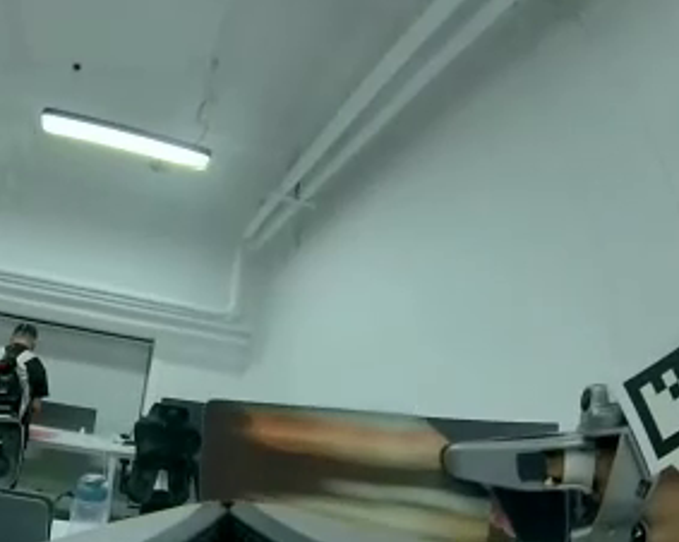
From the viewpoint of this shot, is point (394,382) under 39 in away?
no
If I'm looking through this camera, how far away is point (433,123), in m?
I'd say 2.204 m.
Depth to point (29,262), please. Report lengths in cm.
I'd say 263.6 cm.
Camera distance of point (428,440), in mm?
It's 266 mm away.
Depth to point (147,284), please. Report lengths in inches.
Estimated at 127.6 in.
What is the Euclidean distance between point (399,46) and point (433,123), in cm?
It's about 59.6 cm.
